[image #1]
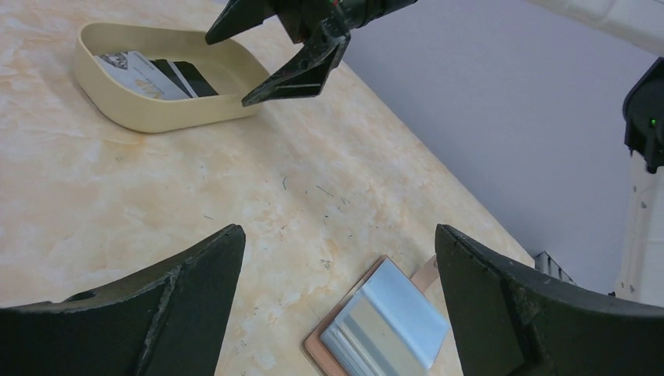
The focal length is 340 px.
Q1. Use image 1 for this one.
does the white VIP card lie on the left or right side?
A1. left

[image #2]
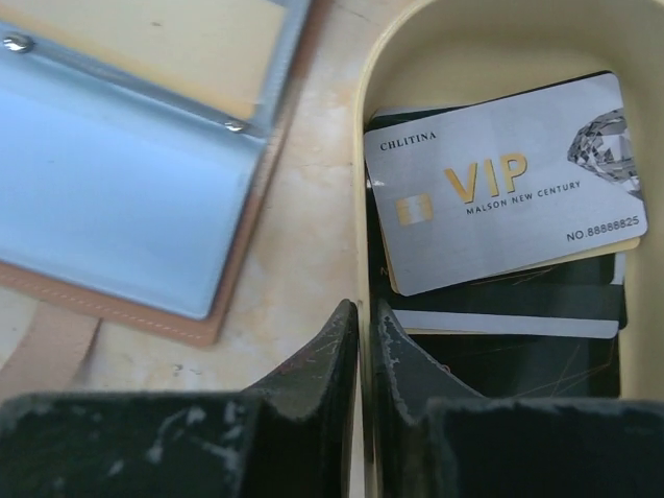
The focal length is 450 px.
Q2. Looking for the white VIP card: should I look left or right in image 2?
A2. right

